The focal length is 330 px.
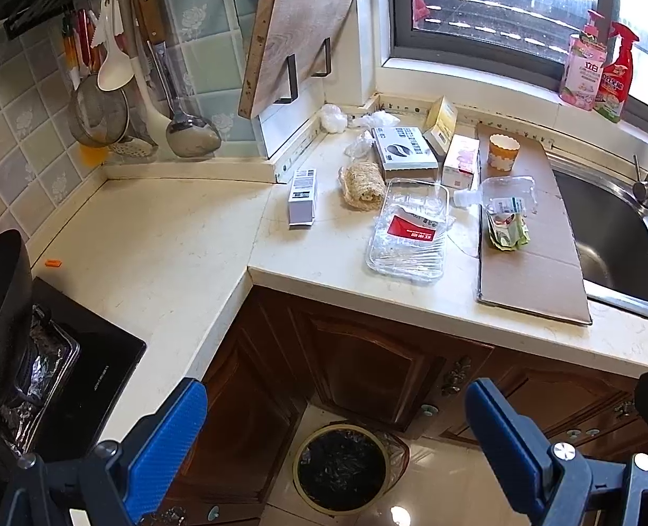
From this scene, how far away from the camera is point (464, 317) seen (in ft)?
1.125

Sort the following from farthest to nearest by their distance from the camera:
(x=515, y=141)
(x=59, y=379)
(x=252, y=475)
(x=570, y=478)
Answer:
(x=252, y=475) → (x=515, y=141) → (x=59, y=379) → (x=570, y=478)

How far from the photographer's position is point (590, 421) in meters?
0.436

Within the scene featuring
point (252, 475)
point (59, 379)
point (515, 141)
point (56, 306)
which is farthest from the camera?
point (252, 475)

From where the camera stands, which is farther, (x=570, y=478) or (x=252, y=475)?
(x=252, y=475)

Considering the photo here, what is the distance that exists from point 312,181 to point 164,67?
0.323 m

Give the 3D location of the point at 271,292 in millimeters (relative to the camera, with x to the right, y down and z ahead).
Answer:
(-79, 44, 481)

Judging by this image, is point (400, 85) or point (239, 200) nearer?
point (239, 200)

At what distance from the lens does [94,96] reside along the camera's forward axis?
41.4 centimetres

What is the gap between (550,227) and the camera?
0.415m

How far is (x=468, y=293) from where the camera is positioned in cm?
36.4

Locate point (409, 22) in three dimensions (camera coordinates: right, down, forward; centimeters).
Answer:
(21.6, -64.0, 66.4)

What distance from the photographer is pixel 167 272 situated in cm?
43.7

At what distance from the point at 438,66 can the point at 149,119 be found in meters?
0.651

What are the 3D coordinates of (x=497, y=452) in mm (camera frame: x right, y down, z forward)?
(53, 57, 77)

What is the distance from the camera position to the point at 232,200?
20.90 inches

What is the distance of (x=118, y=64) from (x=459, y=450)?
129.5 cm

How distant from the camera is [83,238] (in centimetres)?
53.7

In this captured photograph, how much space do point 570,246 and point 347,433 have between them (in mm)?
663

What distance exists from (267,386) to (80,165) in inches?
27.35

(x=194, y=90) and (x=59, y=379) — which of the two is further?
(x=194, y=90)

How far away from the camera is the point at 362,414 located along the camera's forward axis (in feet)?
2.706

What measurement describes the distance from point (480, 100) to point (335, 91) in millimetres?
334
